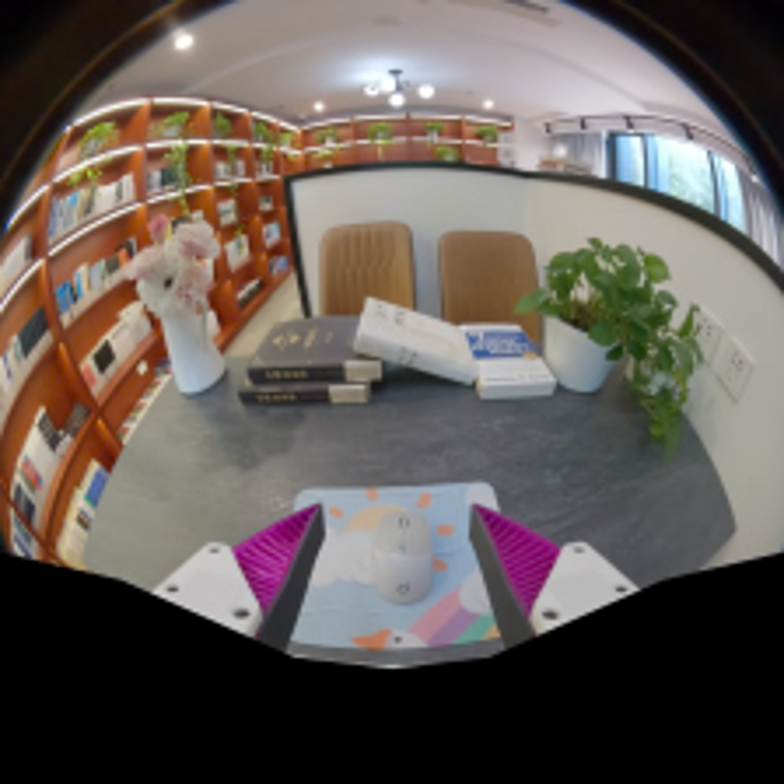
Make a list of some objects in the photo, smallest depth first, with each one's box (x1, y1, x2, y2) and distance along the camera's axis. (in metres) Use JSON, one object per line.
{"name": "blue mouse pad", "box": [290, 483, 500, 651], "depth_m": 0.255}
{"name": "white computer mouse", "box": [371, 511, 434, 602], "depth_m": 0.274}
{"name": "white flower vase", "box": [542, 318, 612, 392], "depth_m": 0.458}
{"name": "white book", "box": [354, 298, 476, 385], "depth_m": 0.493}
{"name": "black hardcover book", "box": [238, 382, 371, 406], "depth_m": 0.500}
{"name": "black hardcover book", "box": [248, 315, 382, 385], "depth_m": 0.520}
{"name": "white book", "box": [462, 326, 556, 399], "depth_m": 0.524}
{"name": "white flower vase", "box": [161, 315, 224, 396], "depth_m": 0.532}
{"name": "brown leather chair", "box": [438, 231, 542, 343], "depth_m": 1.017}
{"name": "brown leather chair", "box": [318, 224, 416, 315], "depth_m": 1.252}
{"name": "green potted plant", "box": [315, 126, 340, 144], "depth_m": 3.170}
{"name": "green potted plant", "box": [434, 144, 462, 161], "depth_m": 3.335}

